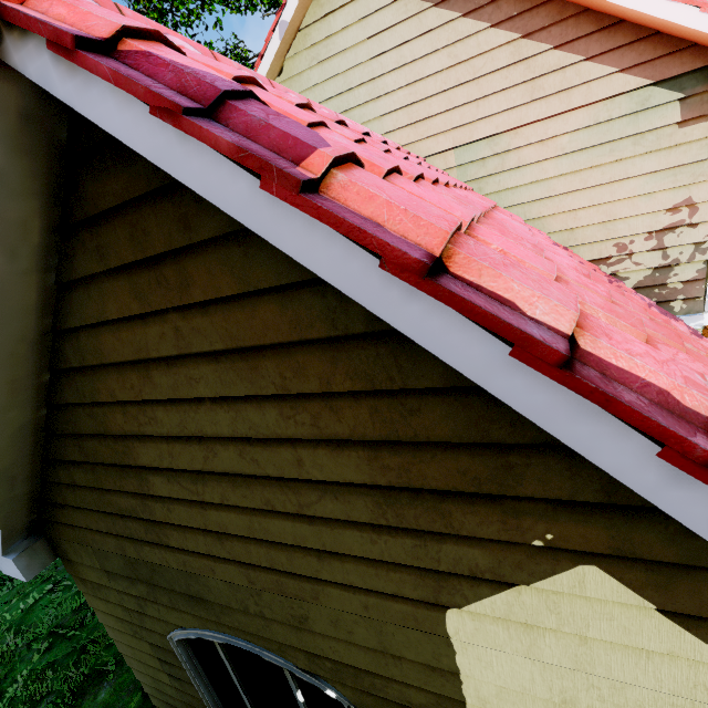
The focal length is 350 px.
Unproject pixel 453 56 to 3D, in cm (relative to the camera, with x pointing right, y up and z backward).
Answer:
(137, 411, -490)

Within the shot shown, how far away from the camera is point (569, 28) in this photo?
14.4ft

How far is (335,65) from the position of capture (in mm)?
5469

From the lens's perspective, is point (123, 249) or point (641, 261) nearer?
point (123, 249)

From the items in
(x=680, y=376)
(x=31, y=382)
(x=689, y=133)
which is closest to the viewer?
(x=680, y=376)

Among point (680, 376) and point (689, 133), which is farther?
point (689, 133)

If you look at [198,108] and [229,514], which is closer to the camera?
[198,108]

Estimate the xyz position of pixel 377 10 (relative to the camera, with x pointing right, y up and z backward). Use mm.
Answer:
(338, 4878, -5027)

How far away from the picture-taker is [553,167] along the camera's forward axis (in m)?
4.96

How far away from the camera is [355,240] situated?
38.1 inches

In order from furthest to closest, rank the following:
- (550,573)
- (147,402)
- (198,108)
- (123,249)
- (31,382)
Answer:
(31,382)
(147,402)
(123,249)
(550,573)
(198,108)

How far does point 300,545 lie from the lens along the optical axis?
2117 mm

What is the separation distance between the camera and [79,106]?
3.76 feet

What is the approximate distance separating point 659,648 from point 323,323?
1.91 metres

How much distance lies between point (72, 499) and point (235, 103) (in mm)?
3503

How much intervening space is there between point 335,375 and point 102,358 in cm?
154

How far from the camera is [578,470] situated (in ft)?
4.26

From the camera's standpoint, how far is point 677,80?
4223 mm

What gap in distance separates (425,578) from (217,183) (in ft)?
6.51

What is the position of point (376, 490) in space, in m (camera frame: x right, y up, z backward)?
(0.11, -0.66, -1.72)

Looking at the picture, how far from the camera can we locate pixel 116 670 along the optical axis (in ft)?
18.5

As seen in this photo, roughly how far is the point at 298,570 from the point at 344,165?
7.34 ft

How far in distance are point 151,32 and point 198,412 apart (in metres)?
1.64
